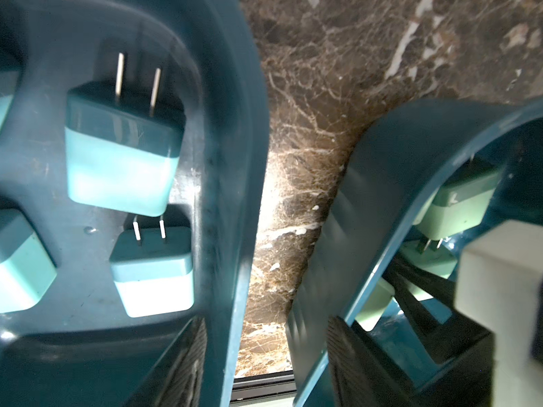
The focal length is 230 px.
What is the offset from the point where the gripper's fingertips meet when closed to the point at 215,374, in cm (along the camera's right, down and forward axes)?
(-3.1, 4.9, 4.3)

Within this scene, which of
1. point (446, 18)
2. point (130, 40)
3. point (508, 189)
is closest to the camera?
point (130, 40)

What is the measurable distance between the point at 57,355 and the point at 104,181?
16.2 cm

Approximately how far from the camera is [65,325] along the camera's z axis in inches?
6.38

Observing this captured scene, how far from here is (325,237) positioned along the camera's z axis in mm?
150

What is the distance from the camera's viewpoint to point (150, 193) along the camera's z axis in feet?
0.324

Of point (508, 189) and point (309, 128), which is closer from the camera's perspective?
point (309, 128)

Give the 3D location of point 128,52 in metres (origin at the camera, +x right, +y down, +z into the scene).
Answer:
(-0.062, -0.061, 0.094)

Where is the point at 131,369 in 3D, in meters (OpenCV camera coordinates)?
(-0.106, 0.118, 0.171)

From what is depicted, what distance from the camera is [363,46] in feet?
0.380

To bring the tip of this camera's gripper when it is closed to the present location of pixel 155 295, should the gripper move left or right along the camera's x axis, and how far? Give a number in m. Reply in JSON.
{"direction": "left", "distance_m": 0.064}

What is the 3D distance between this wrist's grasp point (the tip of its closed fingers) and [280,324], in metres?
0.142

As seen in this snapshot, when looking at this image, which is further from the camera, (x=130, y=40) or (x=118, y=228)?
(x=118, y=228)

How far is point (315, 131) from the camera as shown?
0.435 feet

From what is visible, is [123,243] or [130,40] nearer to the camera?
[130,40]

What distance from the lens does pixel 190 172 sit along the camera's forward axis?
0.127m

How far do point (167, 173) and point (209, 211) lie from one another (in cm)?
4.6

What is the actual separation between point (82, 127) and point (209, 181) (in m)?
0.061

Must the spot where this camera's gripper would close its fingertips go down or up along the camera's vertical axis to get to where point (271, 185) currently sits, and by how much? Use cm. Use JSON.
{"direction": "up", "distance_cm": 6.0}

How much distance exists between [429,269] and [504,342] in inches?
4.11

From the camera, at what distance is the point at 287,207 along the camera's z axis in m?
0.155

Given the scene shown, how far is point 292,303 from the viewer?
211 millimetres

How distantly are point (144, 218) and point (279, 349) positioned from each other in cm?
19.9

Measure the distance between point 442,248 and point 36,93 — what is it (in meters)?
0.248

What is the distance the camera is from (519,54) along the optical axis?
138mm

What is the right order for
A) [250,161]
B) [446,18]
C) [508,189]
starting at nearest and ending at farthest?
[250,161] → [446,18] → [508,189]

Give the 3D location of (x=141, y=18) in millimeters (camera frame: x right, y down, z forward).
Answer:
(-53, -71, 90)
